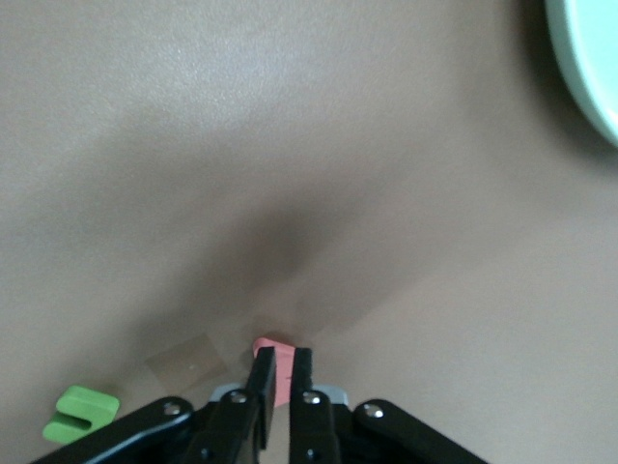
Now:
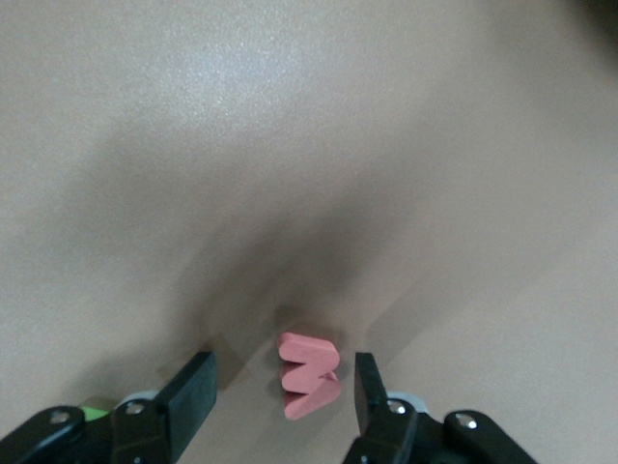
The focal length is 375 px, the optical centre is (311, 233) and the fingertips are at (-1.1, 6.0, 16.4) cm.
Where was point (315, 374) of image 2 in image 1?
[283, 375]
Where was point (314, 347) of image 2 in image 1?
[284, 353]
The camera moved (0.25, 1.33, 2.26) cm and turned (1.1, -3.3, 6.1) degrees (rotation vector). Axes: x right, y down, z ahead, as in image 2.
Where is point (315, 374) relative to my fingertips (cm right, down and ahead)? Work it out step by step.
In image 1: (283, 375)
Lens distortion: small
Corrected for the turn = (283, 375) rotated by (-1.1, 3.3, -6.1) degrees = (320, 384)
Disparity in y = 384 - 374 = 10 px
Pixels from centre = 384 - 233 = 151 px
Depth = (focal length × move down - pixels from centre × move ahead) / disparity = (375 × 1.33 - 151 × 2.26) / 10 = (498.75 - 341.26) / 10 = 157.49 / 10 = 15.7 cm
Right of the camera = (x - centre x) × depth / focal length = (315 - 311) × 15.7 / 375 = 0.2 cm
Down from the camera = (y - centre y) × depth / focal length = (374 - 233) × 15.7 / 375 = 5.9 cm
From the fingertips = (right, down, depth) - fingertips = (0.2, 5.9, 15.7) - (-1.1, 6.0, 16.4) = (1.3, -0.1, -0.7) cm
Between the fingers? yes
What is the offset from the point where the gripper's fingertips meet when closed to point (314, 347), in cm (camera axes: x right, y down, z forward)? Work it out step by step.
In image 1: (284, 353)
Lens distortion: small
Corrected for the turn = (284, 353) rotated by (-1.1, 3.3, -6.1) degrees = (319, 362)
Disparity in y = 362 - 347 = 15 px
Pixels from centre = 362 - 233 = 129 px
Depth = (focal length × move down - pixels from centre × move ahead) / disparity = (375 × 1.33 - 129 × 2.26) / 15 = (498.75 - 291.54) / 15 = 207.21 / 15 = 13.8 cm
Right of the camera = (x - centre x) × depth / focal length = (314 - 311) × 13.8 / 375 = 0.1 cm
Down from the camera = (y - centre y) × depth / focal length = (347 - 233) × 13.8 / 375 = 4.2 cm
From the fingertips = (right, down, depth) - fingertips = (0.1, 4.2, 13.8) - (-1.1, 6.0, 16.4) = (1.2, -1.8, -2.6) cm
Between the fingers? no
